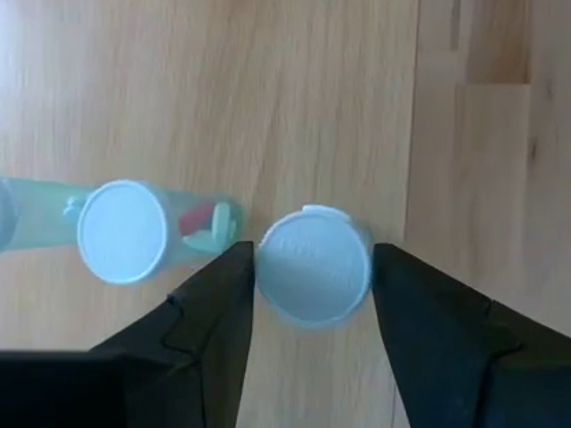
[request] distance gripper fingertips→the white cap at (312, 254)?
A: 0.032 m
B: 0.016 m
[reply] B
